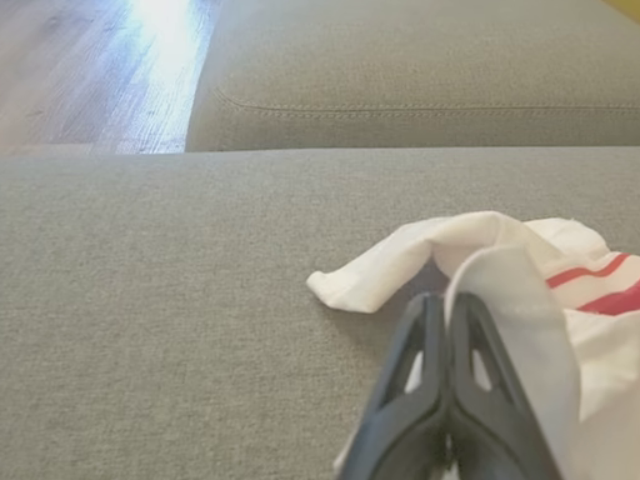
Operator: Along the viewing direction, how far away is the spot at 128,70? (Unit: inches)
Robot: 61.9 in
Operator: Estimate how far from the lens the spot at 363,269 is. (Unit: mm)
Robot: 232 mm
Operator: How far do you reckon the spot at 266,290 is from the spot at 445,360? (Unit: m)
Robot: 0.178 m
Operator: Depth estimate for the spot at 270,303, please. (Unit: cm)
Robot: 25.0 cm
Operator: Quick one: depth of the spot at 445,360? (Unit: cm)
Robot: 8.4 cm
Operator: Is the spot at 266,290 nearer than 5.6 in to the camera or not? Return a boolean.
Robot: false
